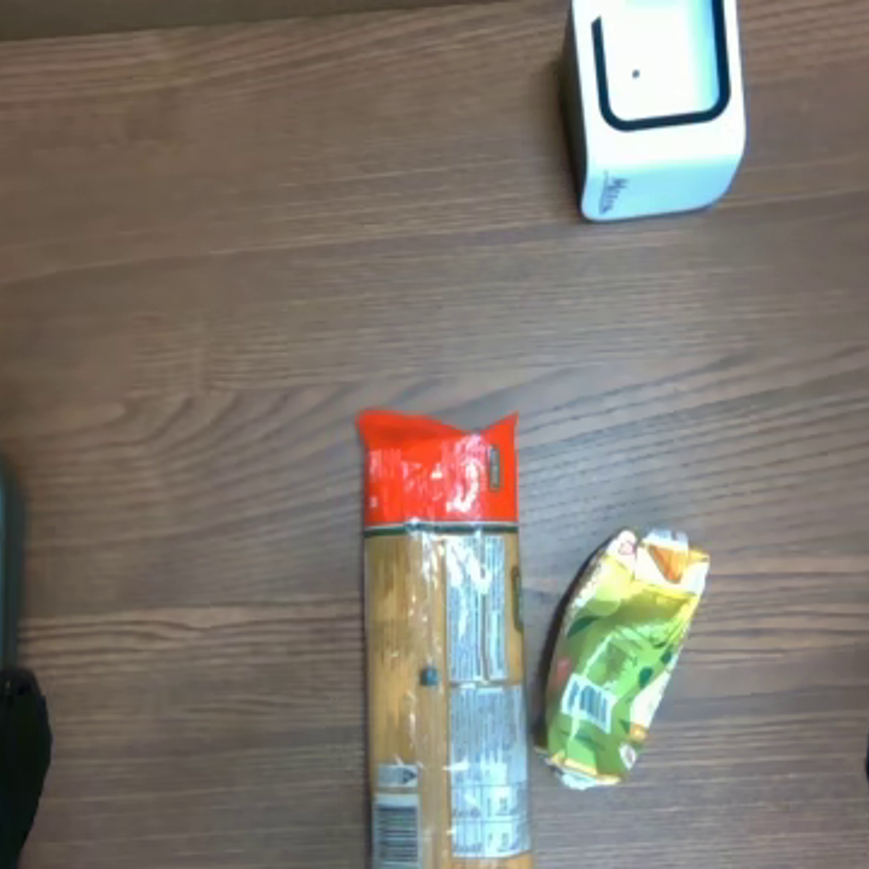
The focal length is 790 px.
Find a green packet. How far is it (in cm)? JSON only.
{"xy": [631, 607], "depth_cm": 40.3}
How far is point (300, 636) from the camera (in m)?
0.44
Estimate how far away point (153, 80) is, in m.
0.51
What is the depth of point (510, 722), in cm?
40.1
